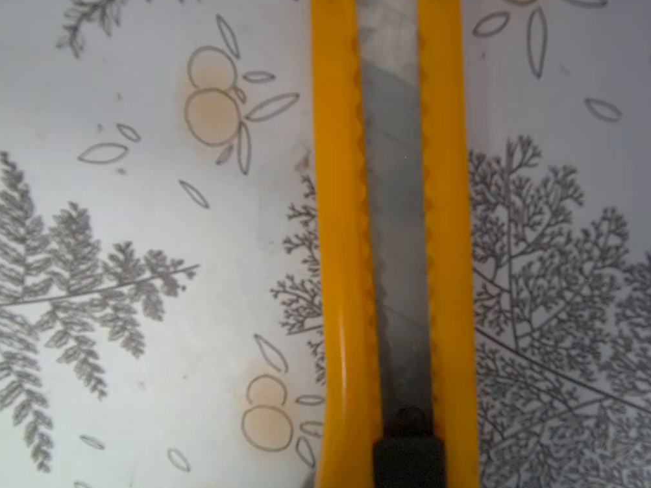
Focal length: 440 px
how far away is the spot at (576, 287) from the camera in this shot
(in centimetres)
The picture puts the spot at (576, 287) at a depth of 8.2 centimeters.

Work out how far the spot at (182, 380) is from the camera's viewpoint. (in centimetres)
From the lens, the spot at (182, 380) is about 9.4 centimeters away.

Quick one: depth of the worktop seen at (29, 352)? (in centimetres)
The estimated depth of the worktop seen at (29, 352) from the camera is 9.7 centimeters.

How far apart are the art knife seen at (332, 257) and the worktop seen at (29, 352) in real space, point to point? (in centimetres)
distance from the art knife seen at (332, 257) to the worktop seen at (29, 352) is roughly 6.6 centimeters

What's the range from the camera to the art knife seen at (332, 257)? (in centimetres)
In this image, the depth of the art knife seen at (332, 257) is roughly 8.0 centimeters.

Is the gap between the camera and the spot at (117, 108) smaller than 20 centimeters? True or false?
True

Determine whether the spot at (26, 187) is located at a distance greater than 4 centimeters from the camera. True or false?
True

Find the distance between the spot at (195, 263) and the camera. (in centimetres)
From the lens, the spot at (195, 263) is about 9.1 centimeters away.

